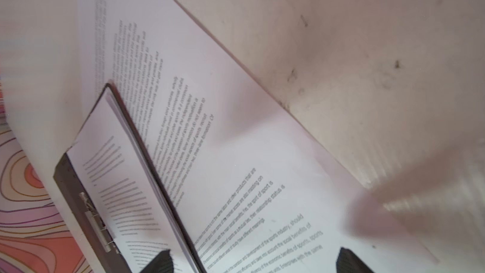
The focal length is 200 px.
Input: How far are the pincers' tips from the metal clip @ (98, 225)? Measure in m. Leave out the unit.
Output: 0.354
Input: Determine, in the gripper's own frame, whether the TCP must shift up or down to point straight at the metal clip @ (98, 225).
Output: down
